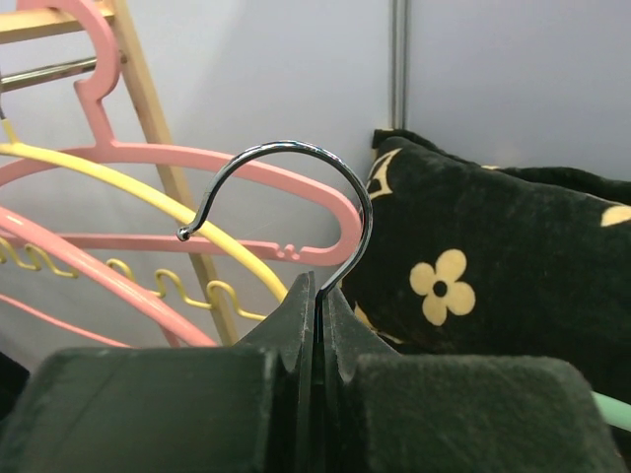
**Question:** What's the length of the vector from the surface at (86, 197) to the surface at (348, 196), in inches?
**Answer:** 19.3

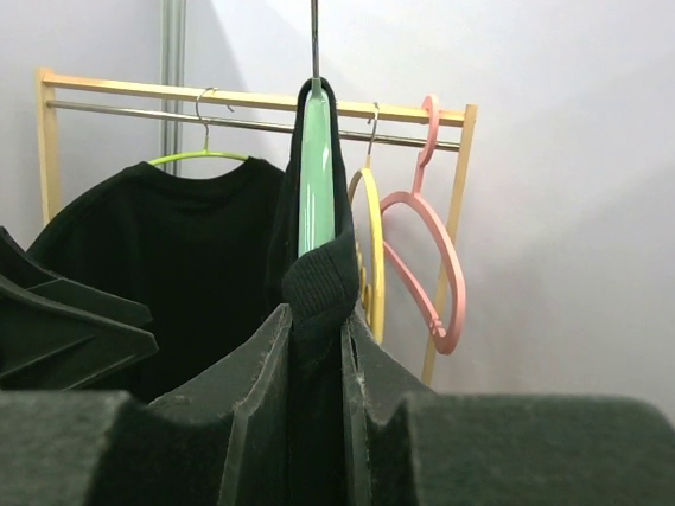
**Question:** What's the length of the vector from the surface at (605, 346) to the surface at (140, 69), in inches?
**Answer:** 36.5

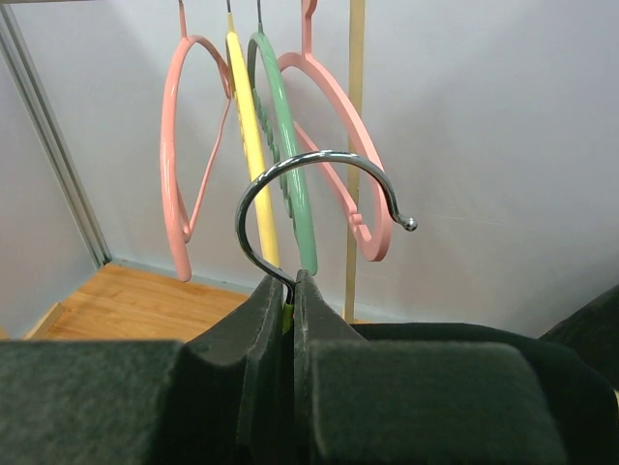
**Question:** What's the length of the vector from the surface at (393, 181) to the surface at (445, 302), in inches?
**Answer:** 10.2

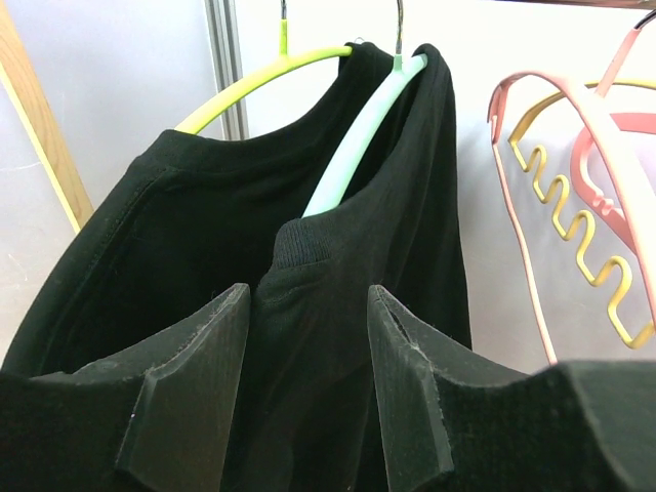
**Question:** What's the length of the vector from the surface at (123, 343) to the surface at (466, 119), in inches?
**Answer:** 15.8

